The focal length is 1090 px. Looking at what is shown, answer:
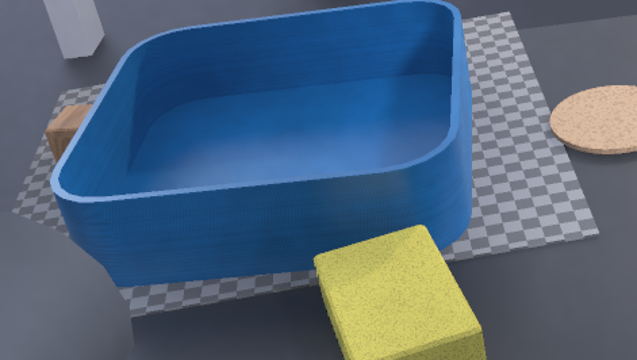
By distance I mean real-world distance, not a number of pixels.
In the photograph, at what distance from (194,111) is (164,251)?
237 millimetres

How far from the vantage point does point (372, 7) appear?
0.88 m

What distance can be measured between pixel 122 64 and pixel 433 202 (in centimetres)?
31.8

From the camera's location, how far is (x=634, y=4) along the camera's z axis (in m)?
2.68

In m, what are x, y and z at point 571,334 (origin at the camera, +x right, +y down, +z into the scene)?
(0.144, 0.088, 0.611)

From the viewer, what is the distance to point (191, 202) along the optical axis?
0.69 metres

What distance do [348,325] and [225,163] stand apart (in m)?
0.28

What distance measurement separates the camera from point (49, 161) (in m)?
0.91

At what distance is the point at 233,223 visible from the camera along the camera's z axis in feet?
2.29

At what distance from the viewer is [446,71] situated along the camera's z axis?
89.2cm

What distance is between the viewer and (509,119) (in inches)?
32.35

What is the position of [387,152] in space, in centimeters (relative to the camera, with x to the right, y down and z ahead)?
(5.2, -2.1, 81.1)

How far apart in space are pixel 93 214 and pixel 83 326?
0.28m

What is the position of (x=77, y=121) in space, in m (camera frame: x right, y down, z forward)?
(-0.192, -0.047, 0.885)

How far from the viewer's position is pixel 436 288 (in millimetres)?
606

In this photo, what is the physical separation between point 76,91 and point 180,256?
0.35 m

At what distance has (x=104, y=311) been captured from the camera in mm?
442
